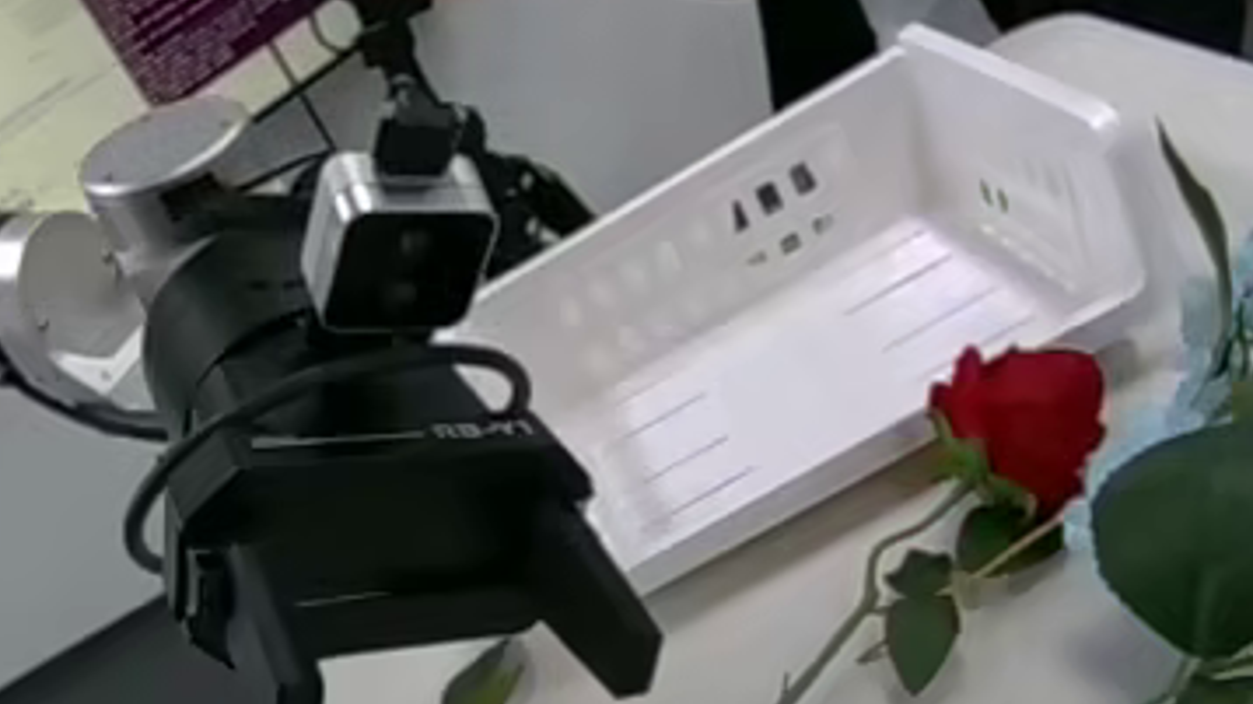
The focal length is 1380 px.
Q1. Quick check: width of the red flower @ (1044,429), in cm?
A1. Approximately 7.0 cm.

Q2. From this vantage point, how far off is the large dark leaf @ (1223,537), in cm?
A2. Approximately 49.4 cm.

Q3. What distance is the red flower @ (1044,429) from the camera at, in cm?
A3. Approximately 62.4 cm.

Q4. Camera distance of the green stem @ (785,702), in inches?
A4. Approximately 25.7 in.

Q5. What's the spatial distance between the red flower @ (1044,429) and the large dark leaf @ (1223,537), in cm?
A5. Approximately 14.0 cm.

